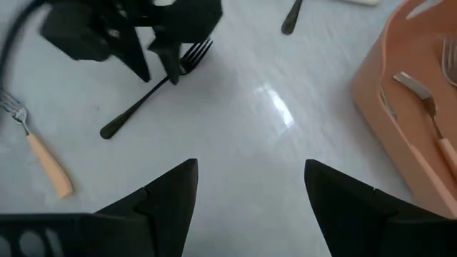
[request] Say whether the rounded cream plastic handle located at 56,174 is less than 200 millimetres from the pincer tips.
[reply] No.
[request] which direction should the robot hand go, and how much, to face the fork located at 193,57 straight on
A rough figure will do.
[reply] Correction is 64 millimetres to the left and 36 millimetres up.
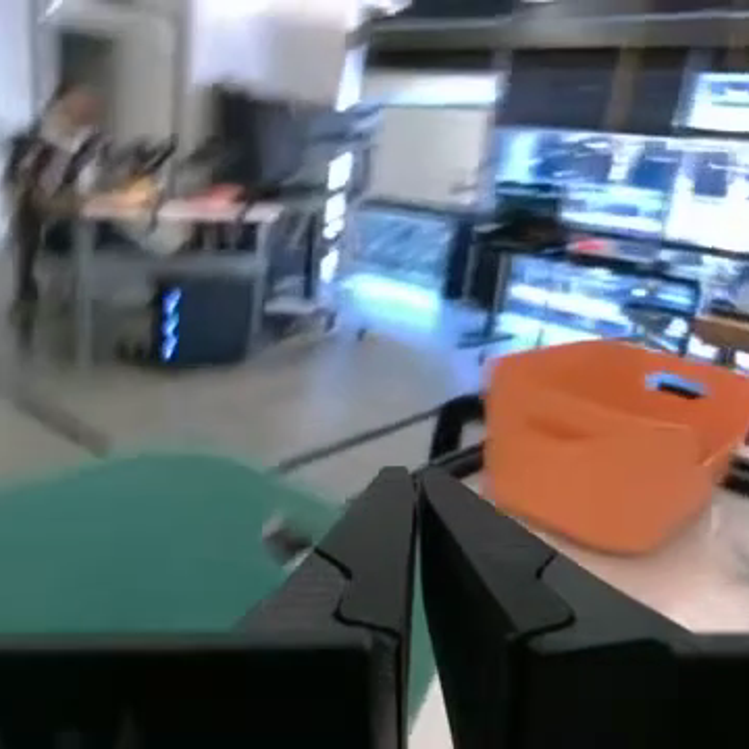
[request] Say whether the orange bin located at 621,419 is less than 200 millimetres from the pincer tips.
[reply] No.
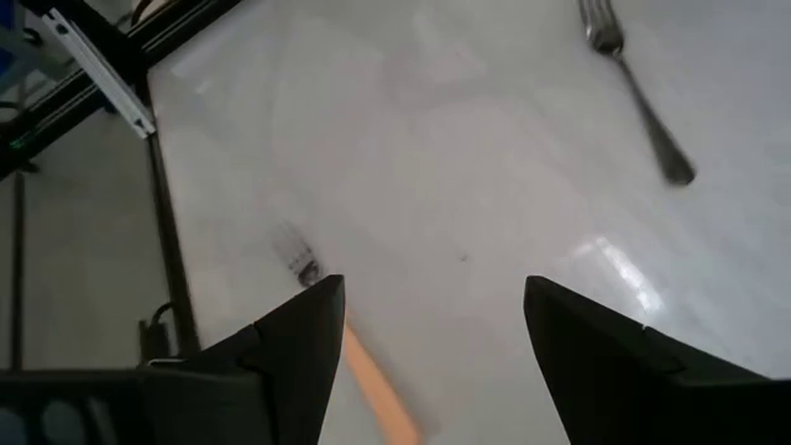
[request] Say whether the fork located at 600,20 is less than 600 millimetres from the pincer tips.
[reply] Yes.
